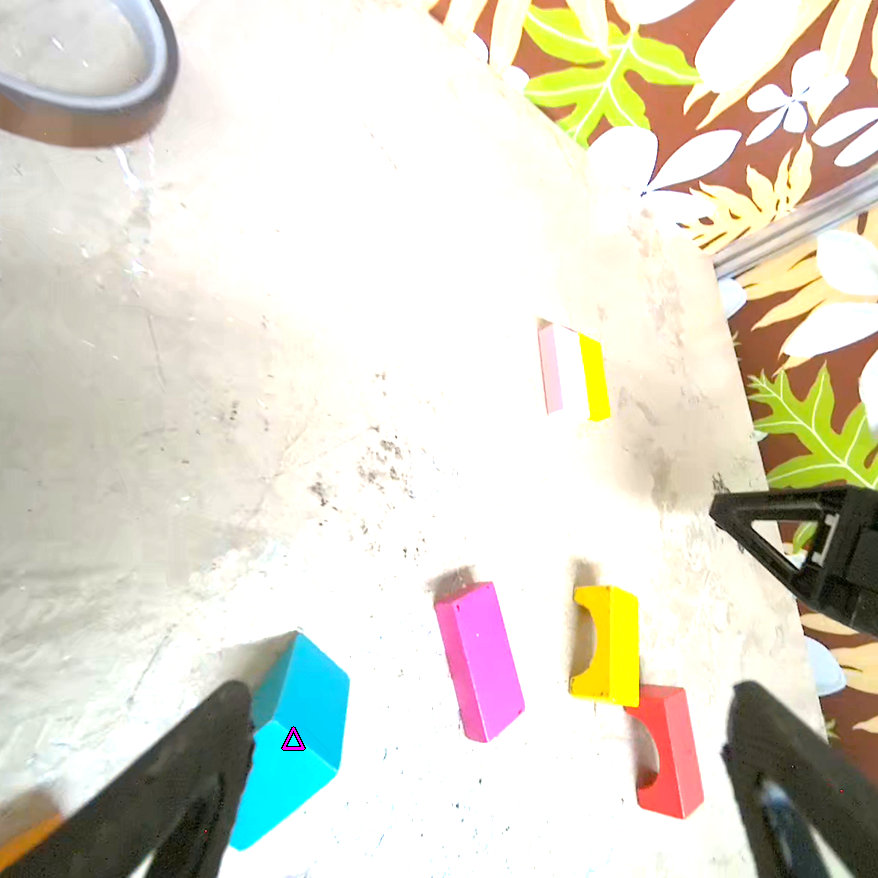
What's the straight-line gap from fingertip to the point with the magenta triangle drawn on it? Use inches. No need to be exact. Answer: The Euclidean distance from the gripper fingertips to the point with the magenta triangle drawn on it is 4 inches.
